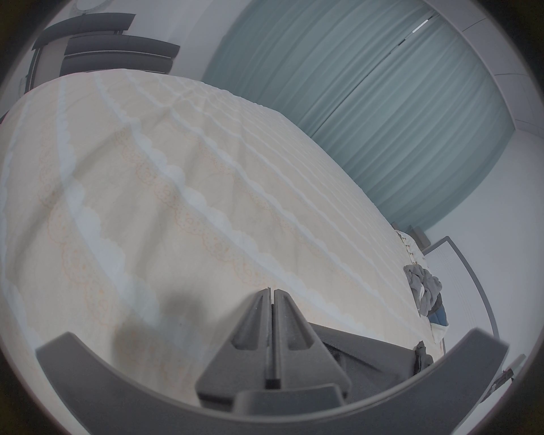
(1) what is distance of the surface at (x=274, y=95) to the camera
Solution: About 120.1 centimetres
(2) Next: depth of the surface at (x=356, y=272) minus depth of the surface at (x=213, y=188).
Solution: About 7.1 centimetres
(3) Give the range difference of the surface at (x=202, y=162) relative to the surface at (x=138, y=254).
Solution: About 7.7 centimetres
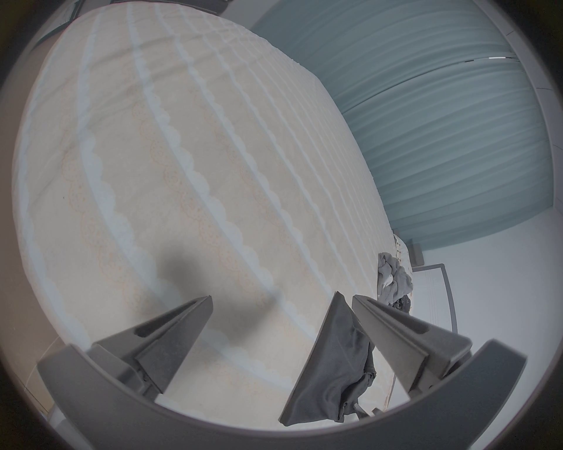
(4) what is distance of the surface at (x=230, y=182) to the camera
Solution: About 15.4 centimetres
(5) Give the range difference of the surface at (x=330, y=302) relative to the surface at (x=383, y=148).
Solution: About -89.4 centimetres
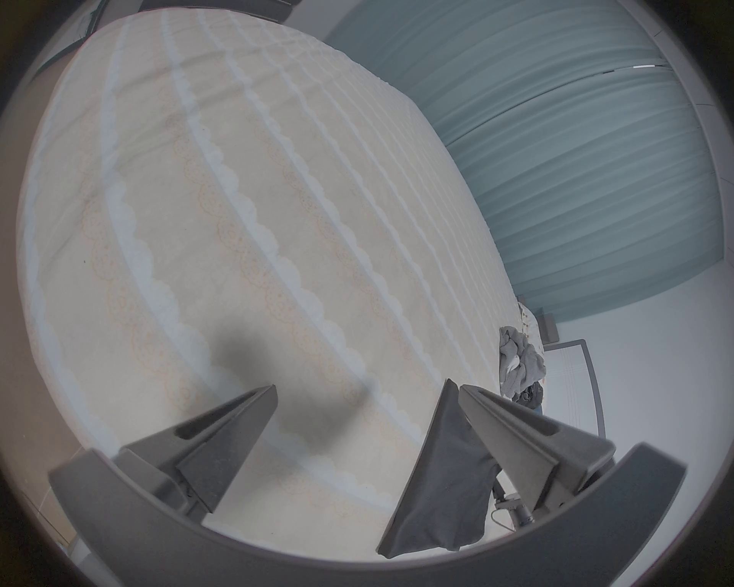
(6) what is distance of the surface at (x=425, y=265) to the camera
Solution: About 28.3 centimetres
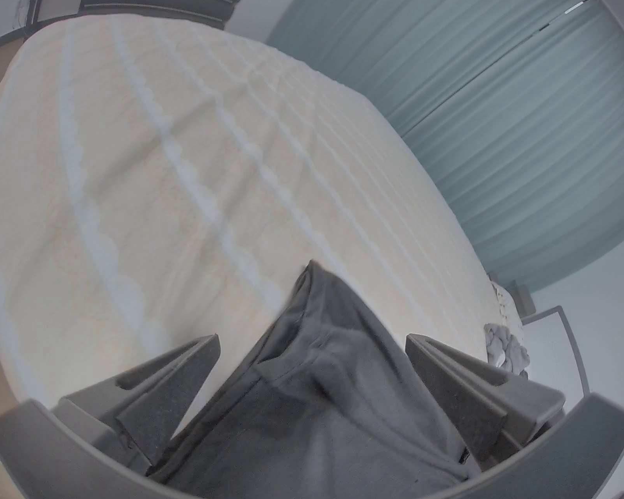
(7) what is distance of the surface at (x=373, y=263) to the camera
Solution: About 24.2 centimetres
